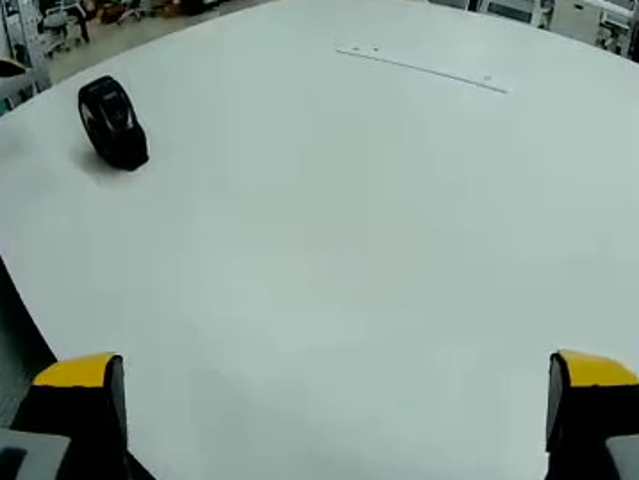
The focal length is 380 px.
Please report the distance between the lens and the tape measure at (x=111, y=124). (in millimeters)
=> 322
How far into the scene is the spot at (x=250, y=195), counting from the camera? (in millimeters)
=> 322
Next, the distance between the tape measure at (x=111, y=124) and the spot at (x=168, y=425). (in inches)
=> 11.2
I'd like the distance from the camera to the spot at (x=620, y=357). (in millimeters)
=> 191
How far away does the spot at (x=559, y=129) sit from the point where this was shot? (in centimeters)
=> 40.1
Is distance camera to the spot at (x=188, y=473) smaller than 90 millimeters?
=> No
